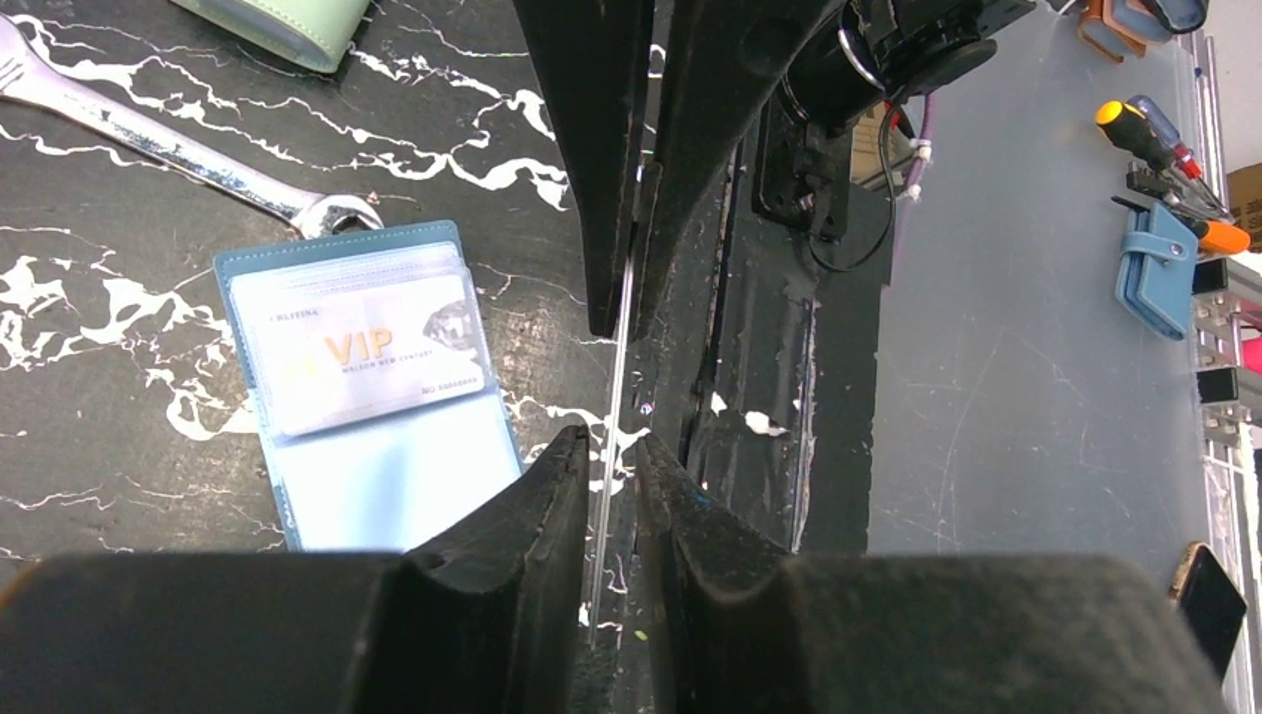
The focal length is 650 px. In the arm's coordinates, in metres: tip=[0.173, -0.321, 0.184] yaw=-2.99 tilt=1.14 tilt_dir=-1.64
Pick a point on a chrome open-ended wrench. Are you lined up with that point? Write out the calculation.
Chrome open-ended wrench: at (33, 82)
Going straight down, the gripper lands at: (464, 468)
Offset right in the picture ≈ -0.179 m
Offset up in the picture ≈ 0.149 m
Picture right, in the arm's axes = (cos(yaw), sin(yaw)) = (cos(-2.99), sin(-2.99)) = (-0.989, -0.151)
Picture up, in the arm's axes = (-sin(yaw), cos(yaw)) = (0.151, -0.989)
Move = offset right × picture right + offset up × picture up = -0.179 × (-0.989, -0.151) + 0.149 × (0.151, -0.989) = (0.200, -0.120) m
New position = tip + move = (0.173, -0.321) + (0.200, -0.120) = (0.373, -0.441) m
Length of the move = √(0.200² + (-0.120)²) = 0.233 m
Lined up (within 0.02 m)? 0.233 ≥ 0.02, so no
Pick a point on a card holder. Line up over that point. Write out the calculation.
Card holder: at (353, 305)
Going straight down, the gripper lands at: (464, 468)
Offset right in the picture ≈ -0.053 m
Offset up in the picture ≈ 0.067 m
Picture right, in the arm's axes = (cos(yaw), sin(yaw)) = (cos(-2.99), sin(-2.99)) = (-0.989, -0.151)
Picture up, in the arm's axes = (-sin(yaw), cos(yaw)) = (0.151, -0.989)
Move = offset right × picture right + offset up × picture up = -0.053 × (-0.989, -0.151) + 0.067 × (0.151, -0.989) = (0.063, -0.058) m
New position = tip + move = (0.173, -0.321) + (0.063, -0.058) = (0.236, -0.379) m
Length of the move = √(0.063² + (-0.058)²) = 0.086 m
Lined up before moving (within 0.02 m)? 0.086 ≥ 0.02, so no
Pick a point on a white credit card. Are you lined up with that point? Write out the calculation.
White credit card: at (365, 353)
Going straight down, the gripper lands at: (464, 468)
Offset right in the picture ≈ -0.047 m
Offset up in the picture ≈ 0.047 m
Picture right, in the arm's axes = (cos(yaw), sin(yaw)) = (cos(-2.99), sin(-2.99)) = (-0.989, -0.151)
Picture up, in the arm's axes = (-sin(yaw), cos(yaw)) = (0.151, -0.989)
Move = offset right × picture right + offset up × picture up = -0.047 × (-0.989, -0.151) + 0.047 × (0.151, -0.989) = (0.054, -0.039) m
New position = tip + move = (0.173, -0.321) + (0.054, -0.039) = (0.227, -0.360) m
Length of the move = √(0.054² + (-0.039)²) = 0.067 m
Lined up (within 0.02 m)? 0.067 ≥ 0.02, so no
